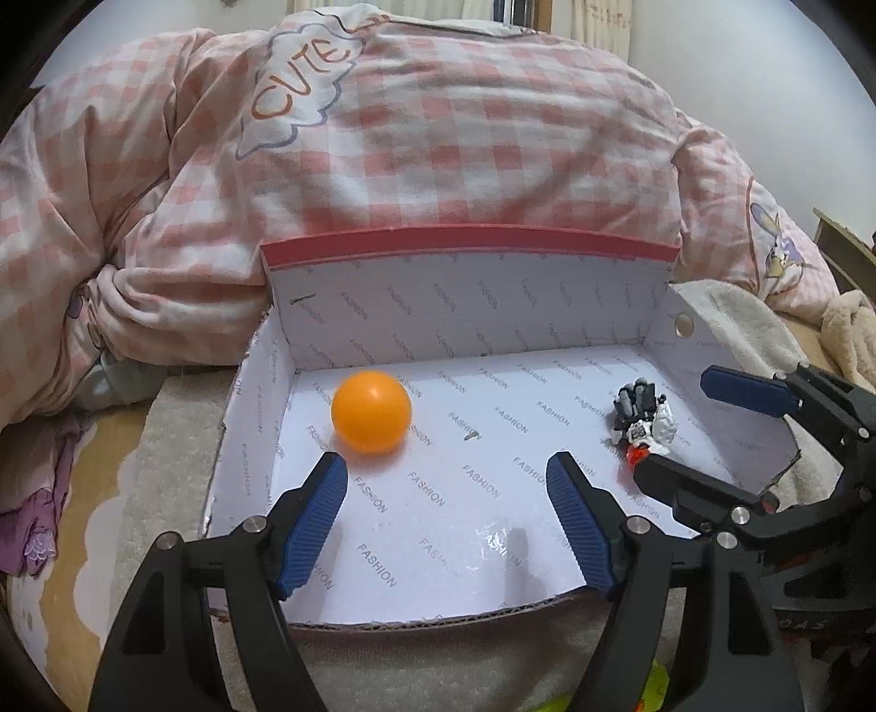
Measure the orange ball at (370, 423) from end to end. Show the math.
Real size ≈ 3.9 cm
Endpoints: (370, 371), (370, 453)
Size in pixels = 453 − 371 = 82 px
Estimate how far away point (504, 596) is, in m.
0.114
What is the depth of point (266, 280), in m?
0.163
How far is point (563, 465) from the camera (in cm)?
10.3
